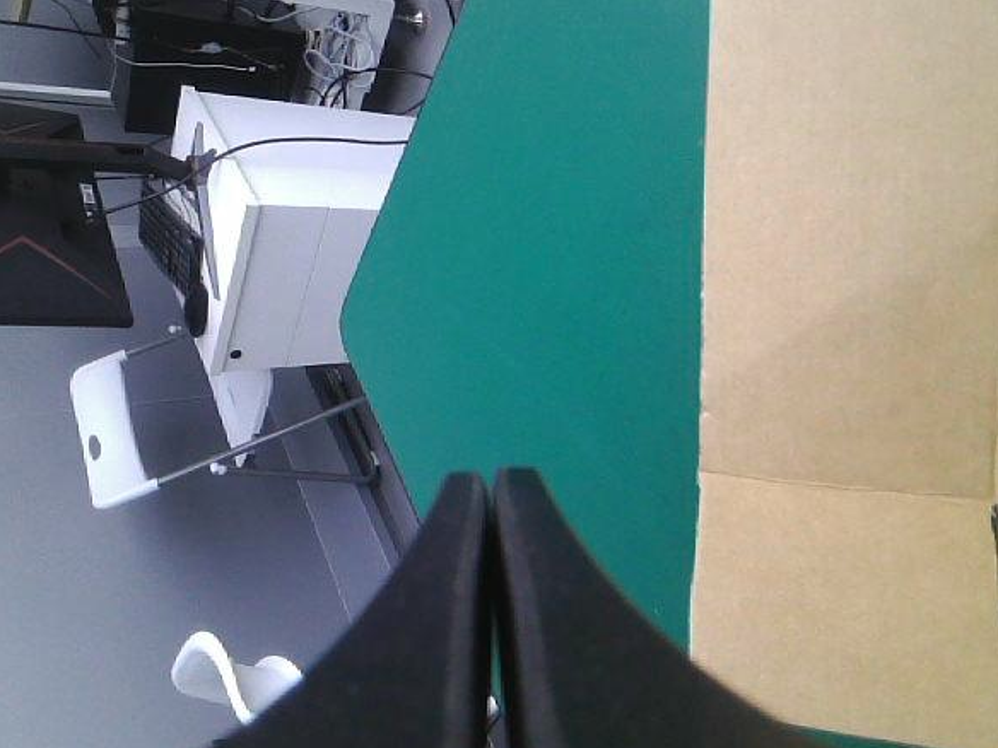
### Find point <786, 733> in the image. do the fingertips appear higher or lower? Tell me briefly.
The fingertips are higher in the image.

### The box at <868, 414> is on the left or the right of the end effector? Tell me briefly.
Right, as far as I can tell.

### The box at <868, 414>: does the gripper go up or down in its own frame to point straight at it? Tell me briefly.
Move the gripper down.

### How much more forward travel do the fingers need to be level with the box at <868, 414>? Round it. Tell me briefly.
Around 16 centimetres to go.

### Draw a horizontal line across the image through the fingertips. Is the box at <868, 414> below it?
No.

